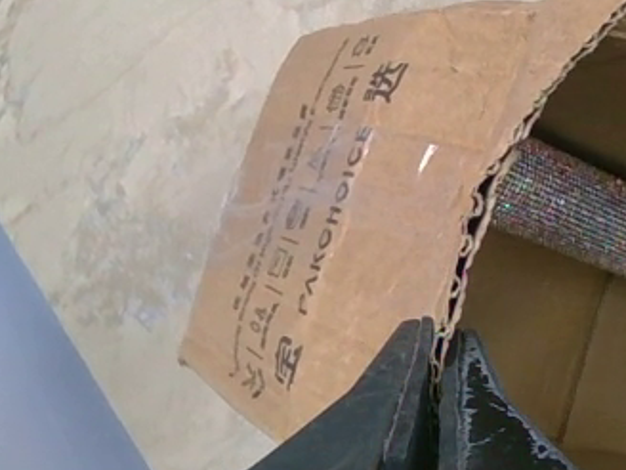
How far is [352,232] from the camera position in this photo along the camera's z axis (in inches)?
7.05

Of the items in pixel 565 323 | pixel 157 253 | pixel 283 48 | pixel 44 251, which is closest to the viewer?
pixel 565 323

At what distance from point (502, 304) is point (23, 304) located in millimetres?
372

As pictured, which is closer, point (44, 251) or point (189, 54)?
point (189, 54)

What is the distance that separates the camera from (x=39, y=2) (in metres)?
0.609

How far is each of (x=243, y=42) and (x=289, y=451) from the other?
466 mm

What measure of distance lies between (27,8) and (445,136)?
1.704ft

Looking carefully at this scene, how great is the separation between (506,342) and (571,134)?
0.103m

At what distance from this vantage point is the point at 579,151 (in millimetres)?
315

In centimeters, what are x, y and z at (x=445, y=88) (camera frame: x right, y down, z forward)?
(2.8, -3.1, 17.1)

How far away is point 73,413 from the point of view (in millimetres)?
573

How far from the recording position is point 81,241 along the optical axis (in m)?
0.585

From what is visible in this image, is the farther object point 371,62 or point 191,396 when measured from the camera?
point 191,396

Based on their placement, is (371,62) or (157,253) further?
(157,253)

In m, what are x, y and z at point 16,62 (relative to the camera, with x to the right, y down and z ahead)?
(-0.200, -0.120, 0.617)

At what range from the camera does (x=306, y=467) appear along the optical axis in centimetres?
8.4

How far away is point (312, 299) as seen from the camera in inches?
7.26

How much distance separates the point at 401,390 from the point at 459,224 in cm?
4.3

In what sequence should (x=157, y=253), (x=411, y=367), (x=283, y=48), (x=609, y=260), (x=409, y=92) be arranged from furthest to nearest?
(x=157, y=253) → (x=283, y=48) → (x=609, y=260) → (x=409, y=92) → (x=411, y=367)

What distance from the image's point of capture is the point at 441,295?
0.453 ft

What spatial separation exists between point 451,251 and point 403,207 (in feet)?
0.096

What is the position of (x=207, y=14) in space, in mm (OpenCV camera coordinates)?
(-65, -141, 545)

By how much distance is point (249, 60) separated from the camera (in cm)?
52.9
